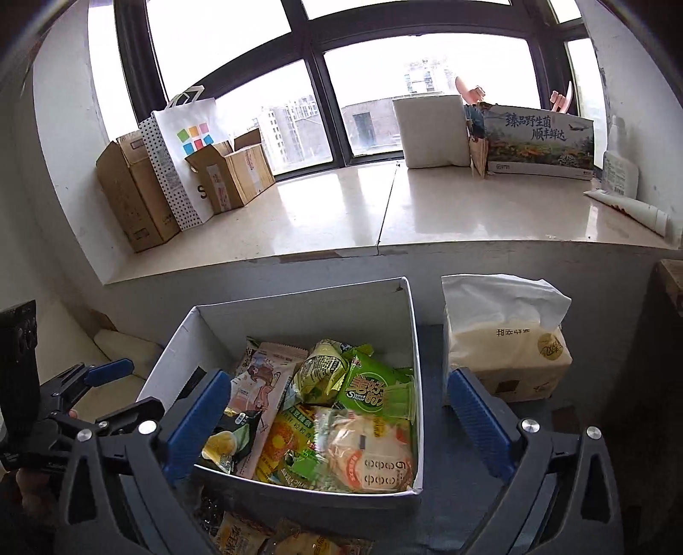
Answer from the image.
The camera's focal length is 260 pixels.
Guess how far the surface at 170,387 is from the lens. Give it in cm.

26.4

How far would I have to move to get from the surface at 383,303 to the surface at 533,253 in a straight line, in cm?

20.0

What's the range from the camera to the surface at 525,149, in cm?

38.5

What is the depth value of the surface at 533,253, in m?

0.251

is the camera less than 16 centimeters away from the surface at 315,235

Nope

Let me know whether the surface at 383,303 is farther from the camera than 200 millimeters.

Yep

